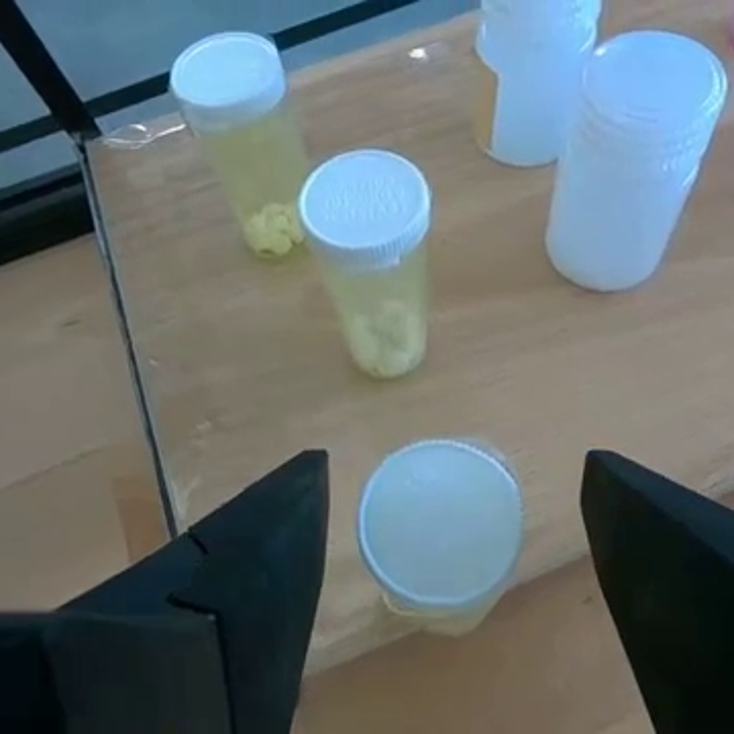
Is the white cap at x=368, y=196 narrow enough to fit between fingers with a 6 centimetres opening? Reply YES or NO.
=> YES
Left or right: which way does the yellow bottle at x=227, y=74 travel to reach the white bottle at x=643, y=121 in this shot?
=> right
Up or down: where is the white cap at x=368, y=196 in the image relative to the yellow bottle at x=227, y=74?
=> down
In terms of the image's left and right, which way does the white cap at x=368, y=196 go to reach the yellow bottle at x=227, y=74?
=> left
